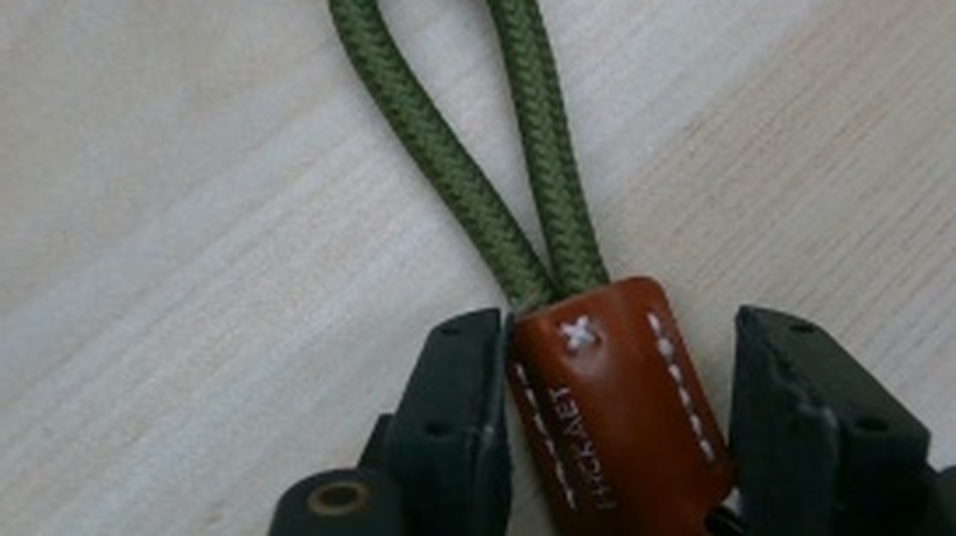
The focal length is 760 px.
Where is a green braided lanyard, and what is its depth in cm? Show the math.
Position in the image: (492, 218)
Edges: (390, 120), (553, 66)
Apparent span = sqrt((553 - 390)^2 + (120 - 66)^2) = 172 px
Physical span ≈ 2.5 cm
Distance = focal length * physical span / apparent span = 760 * 2.5 / 172 = 11.0 cm
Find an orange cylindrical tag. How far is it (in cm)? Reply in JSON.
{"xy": [635, 467], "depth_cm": 10.2}
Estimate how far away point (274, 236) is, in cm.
11.2
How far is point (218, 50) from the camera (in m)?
0.114
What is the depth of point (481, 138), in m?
0.116
